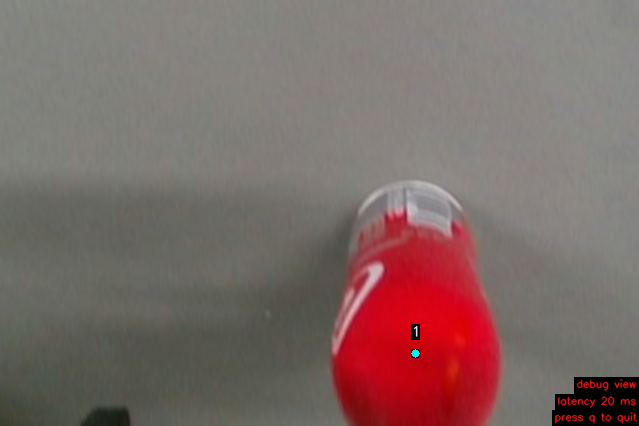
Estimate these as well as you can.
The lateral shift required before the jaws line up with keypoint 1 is 0.018 m to the right.
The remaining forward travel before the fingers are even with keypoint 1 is 0.030 m.
